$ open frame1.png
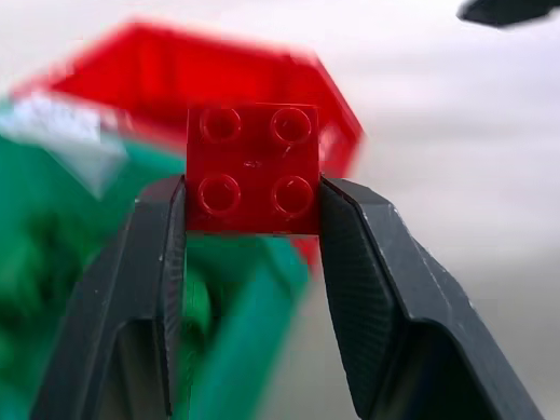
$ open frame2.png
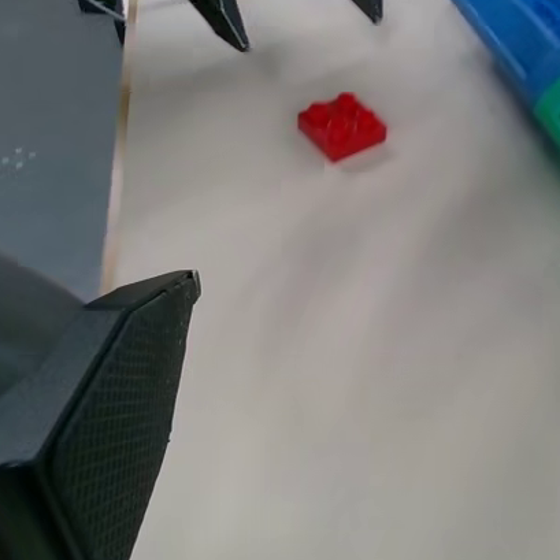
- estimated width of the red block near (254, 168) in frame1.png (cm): 2.9
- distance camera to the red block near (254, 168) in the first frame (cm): 9.4
